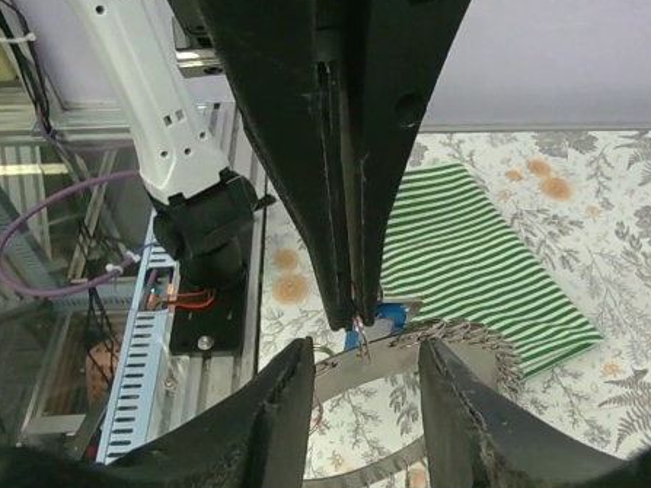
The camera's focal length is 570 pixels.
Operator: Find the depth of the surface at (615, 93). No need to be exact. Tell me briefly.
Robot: The range from the camera to the surface at (615, 93) is 81 centimetres.
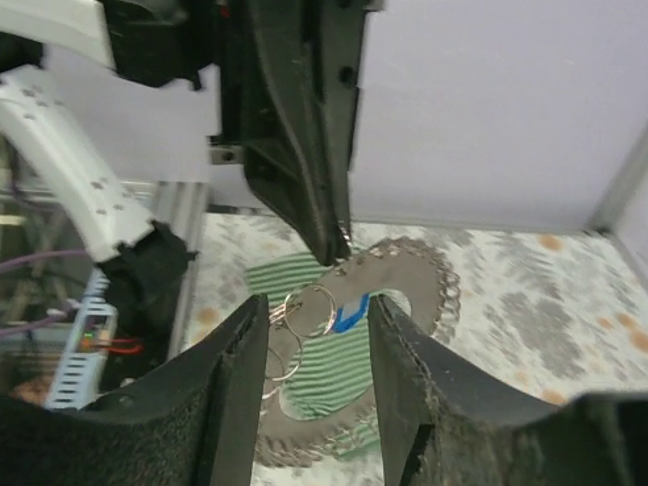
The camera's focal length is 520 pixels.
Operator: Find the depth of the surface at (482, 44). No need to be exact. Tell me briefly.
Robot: The range from the camera to the surface at (482, 44) is 74 centimetres.
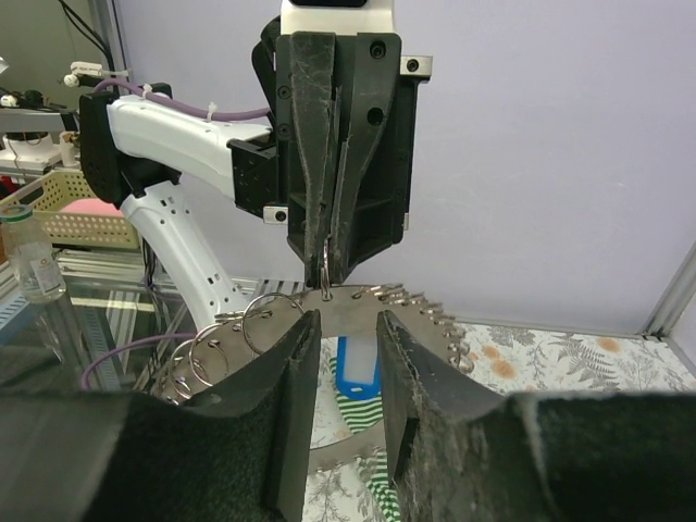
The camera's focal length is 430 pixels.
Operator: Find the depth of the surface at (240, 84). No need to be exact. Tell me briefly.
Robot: The range from the camera to the surface at (240, 84) is 66 centimetres.
